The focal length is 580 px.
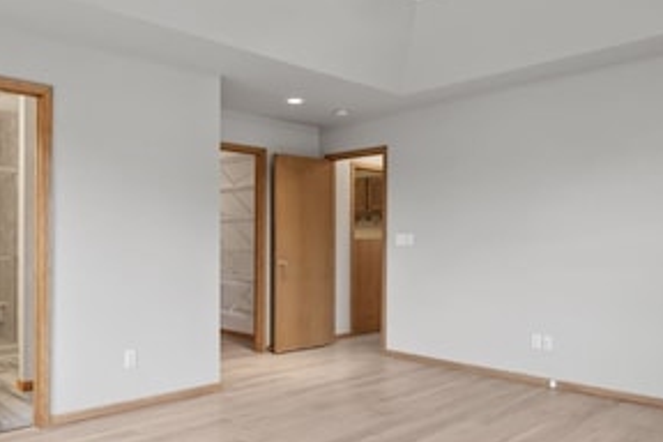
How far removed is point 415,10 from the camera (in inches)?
177

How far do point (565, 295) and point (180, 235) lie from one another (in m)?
2.99

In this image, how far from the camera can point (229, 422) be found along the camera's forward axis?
364 centimetres

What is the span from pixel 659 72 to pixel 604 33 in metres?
0.63

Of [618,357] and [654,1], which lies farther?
[618,357]

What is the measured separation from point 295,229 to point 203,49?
262 centimetres

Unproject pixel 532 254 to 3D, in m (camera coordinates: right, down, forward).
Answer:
(1.63, 0.28, 4.82)

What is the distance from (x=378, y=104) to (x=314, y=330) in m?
2.47

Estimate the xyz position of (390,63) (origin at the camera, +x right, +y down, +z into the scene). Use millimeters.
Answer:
(460, -1268, 4782)

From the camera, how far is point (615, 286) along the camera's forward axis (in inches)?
172

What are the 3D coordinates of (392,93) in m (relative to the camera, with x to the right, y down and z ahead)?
(0.50, -1.08, 5.00)

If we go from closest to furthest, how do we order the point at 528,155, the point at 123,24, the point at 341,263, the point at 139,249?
1. the point at 123,24
2. the point at 139,249
3. the point at 528,155
4. the point at 341,263

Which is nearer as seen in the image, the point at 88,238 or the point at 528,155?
the point at 88,238

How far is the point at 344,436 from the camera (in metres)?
3.42

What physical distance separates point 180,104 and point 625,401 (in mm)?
3864

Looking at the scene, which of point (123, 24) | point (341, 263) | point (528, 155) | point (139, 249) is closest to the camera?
point (123, 24)

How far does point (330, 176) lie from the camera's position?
6.49 metres

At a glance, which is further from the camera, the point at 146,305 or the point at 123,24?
the point at 146,305

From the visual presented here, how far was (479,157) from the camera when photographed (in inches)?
205

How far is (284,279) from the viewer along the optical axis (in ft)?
19.6

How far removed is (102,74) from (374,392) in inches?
117

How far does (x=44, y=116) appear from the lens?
11.6ft

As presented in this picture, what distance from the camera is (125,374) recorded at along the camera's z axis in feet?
12.6
